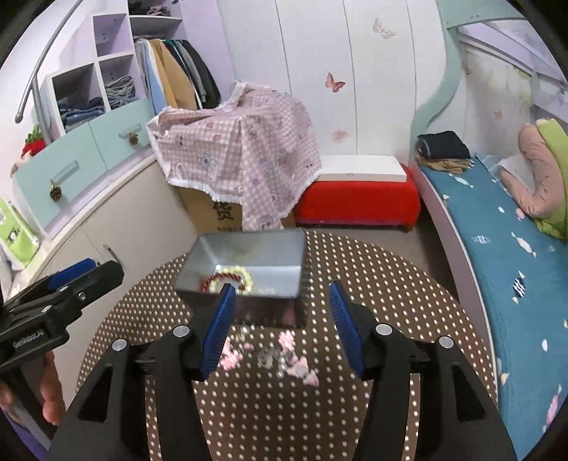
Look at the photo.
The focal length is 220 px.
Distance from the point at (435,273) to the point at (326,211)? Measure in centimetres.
Approximately 75.3 cm

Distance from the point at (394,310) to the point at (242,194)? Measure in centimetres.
Approximately 63.7 cm

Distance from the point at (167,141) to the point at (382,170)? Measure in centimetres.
Approximately 112.2 cm

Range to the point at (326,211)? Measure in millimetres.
Approximately 1294 mm

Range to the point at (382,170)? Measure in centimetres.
Approximately 112.8 cm

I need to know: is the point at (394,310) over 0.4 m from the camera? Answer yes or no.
No

